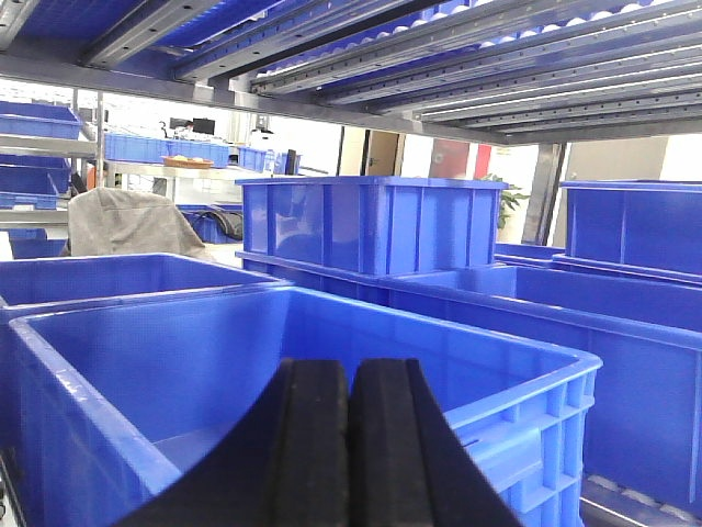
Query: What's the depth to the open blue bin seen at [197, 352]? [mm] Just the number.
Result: 606
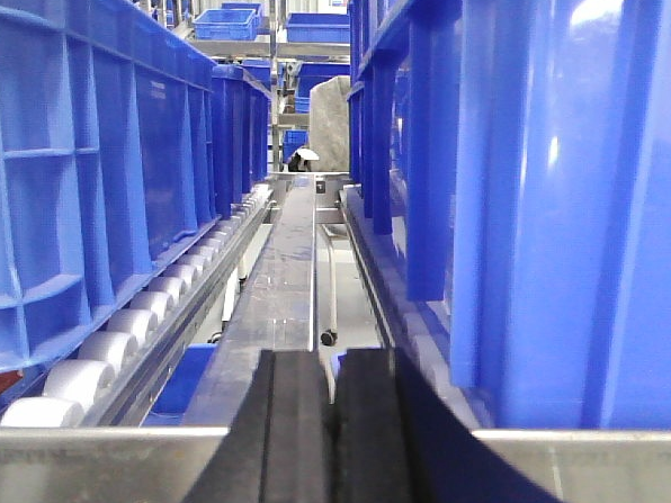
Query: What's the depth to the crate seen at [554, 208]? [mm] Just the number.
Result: 175
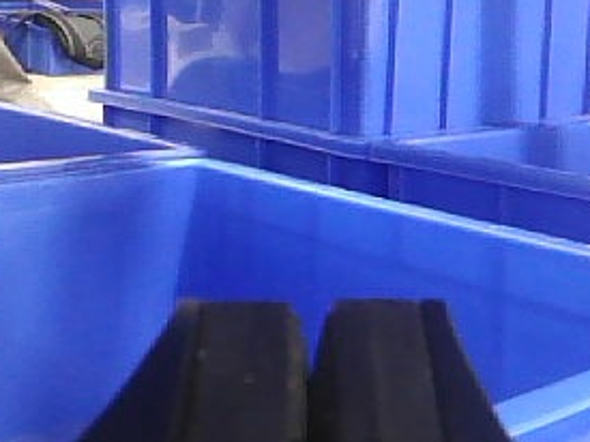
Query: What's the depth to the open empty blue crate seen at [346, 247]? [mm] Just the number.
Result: 586
